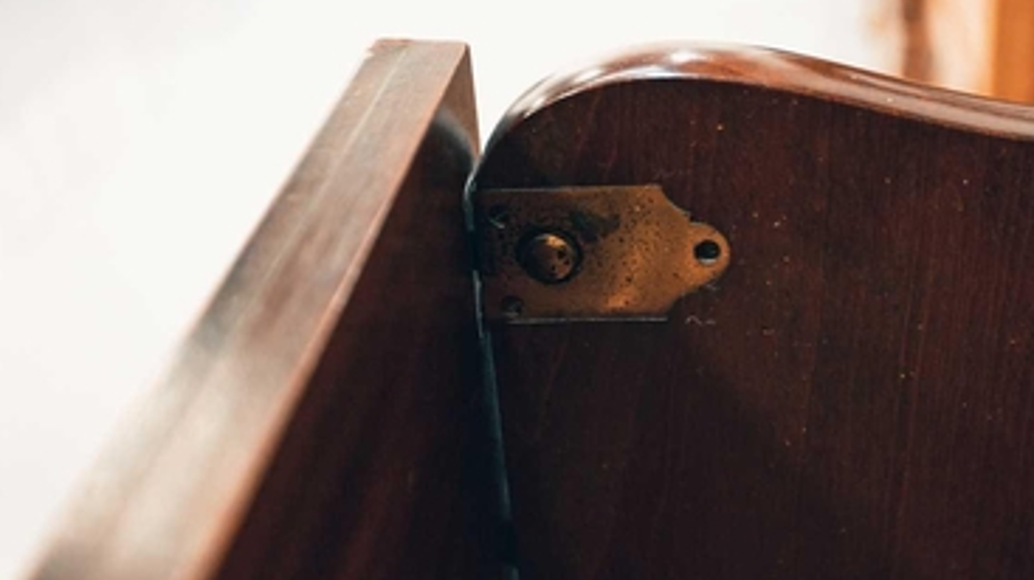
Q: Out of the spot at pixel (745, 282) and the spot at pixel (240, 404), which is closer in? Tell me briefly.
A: The spot at pixel (240, 404), by the look of it.
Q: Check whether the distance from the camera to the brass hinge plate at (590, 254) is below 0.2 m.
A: no
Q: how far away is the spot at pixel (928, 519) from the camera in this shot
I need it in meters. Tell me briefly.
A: The spot at pixel (928, 519) sits about 0.503 m away.
